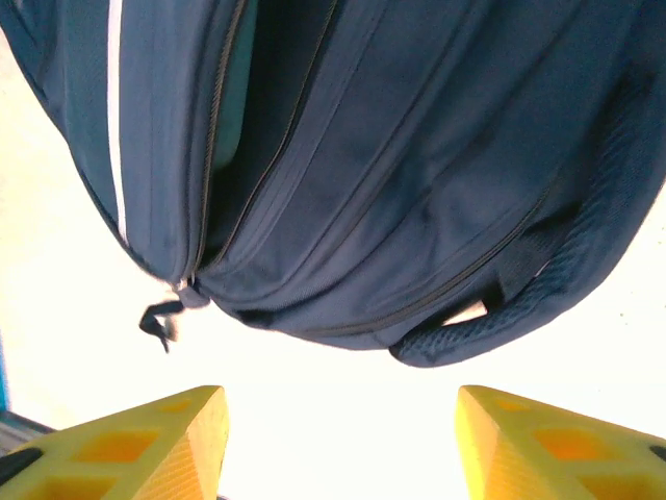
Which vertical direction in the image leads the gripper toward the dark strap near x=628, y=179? Up.
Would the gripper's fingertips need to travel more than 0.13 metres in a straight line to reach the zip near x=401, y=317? No.
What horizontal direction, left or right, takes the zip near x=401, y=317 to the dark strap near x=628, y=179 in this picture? Right.
